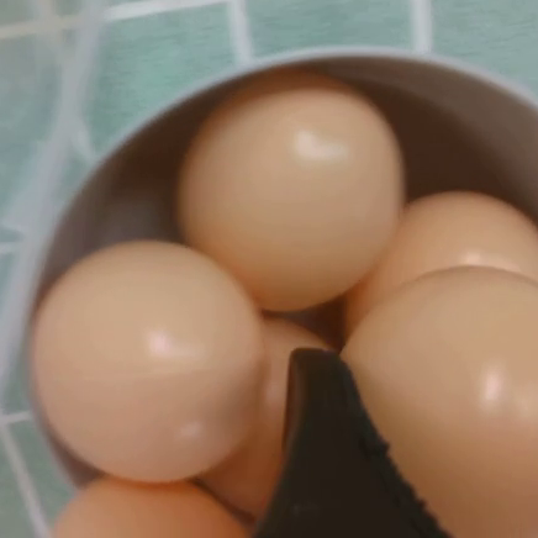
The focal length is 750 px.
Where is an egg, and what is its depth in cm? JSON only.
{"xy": [293, 177], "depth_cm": 12.8}
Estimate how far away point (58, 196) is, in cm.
17.6
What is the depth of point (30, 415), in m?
0.200
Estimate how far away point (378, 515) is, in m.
0.068
